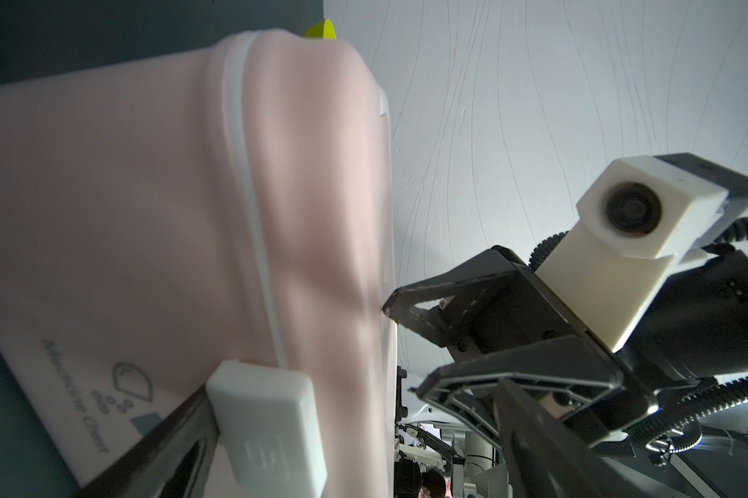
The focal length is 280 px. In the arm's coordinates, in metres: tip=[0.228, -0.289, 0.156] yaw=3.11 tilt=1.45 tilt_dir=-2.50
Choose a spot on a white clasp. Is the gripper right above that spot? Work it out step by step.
White clasp: pixel (272, 412)
Going straight down, the gripper lands at: (143, 387)
Offset right in the image ≈ -0.015 m, after correcting for the viewing angle (in raw pixels, the point is right of the landing spot)
Offset up in the image ≈ 0.000 m
Image right, in the arm's axes = (cos(yaw), sin(yaw)) = (cos(3.11), sin(3.11)) = (-1.000, 0.032)
Image up, in the arm's axes = (-sin(yaw), cos(yaw)) = (-0.032, -1.000)
Move = offset right × image right + offset up × image up = -0.015 × (-1.000, 0.032) + 0.000 × (-0.032, -1.000) = (0.015, 0.000) m
New position = tip + move = (0.228, -0.289) + (0.015, 0.000) = (0.243, -0.289) m
Length of the move = √(0.015² + 0.000²) = 0.015 m
Lined up (within 0.02 m)? 0.015 < 0.02, so yes
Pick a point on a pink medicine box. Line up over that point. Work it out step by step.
Pink medicine box: pixel (131, 189)
Going straight down, the gripper lands at: (143, 387)
Offset right in the image ≈ -0.041 m
Offset up in the image ≈ 0.057 m
Image right, in the arm's axes = (cos(yaw), sin(yaw)) = (cos(3.11), sin(3.11)) = (-1.000, 0.032)
Image up, in the arm's axes = (-sin(yaw), cos(yaw)) = (-0.032, -1.000)
Move = offset right × image right + offset up × image up = -0.041 × (-1.000, 0.032) + 0.057 × (-0.032, -1.000) = (0.039, -0.058) m
New position = tip + move = (0.228, -0.289) + (0.039, -0.058) = (0.267, -0.347) m
Length of the move = √(0.039² + (-0.058)²) = 0.070 m
Lined up to begin with (within 0.02 m)? 0.070 ≥ 0.02, so no
